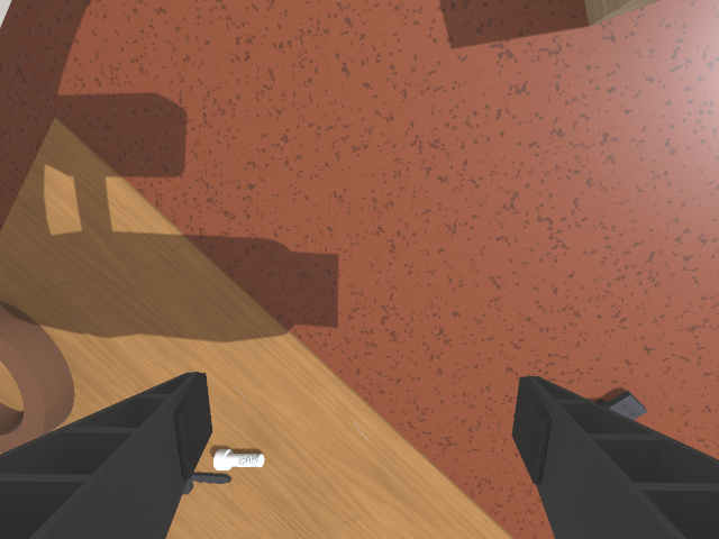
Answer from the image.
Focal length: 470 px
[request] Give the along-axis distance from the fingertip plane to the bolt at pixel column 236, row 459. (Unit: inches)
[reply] 5.3 in.
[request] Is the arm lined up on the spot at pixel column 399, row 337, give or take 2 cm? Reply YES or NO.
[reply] NO.
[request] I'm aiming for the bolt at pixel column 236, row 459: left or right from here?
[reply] Left.
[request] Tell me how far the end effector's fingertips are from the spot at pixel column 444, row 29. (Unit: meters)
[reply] 0.153 m.
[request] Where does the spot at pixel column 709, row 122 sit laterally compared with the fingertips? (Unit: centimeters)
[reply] 13.2 cm right.
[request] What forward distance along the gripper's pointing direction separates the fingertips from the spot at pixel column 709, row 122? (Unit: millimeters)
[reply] 88 mm.
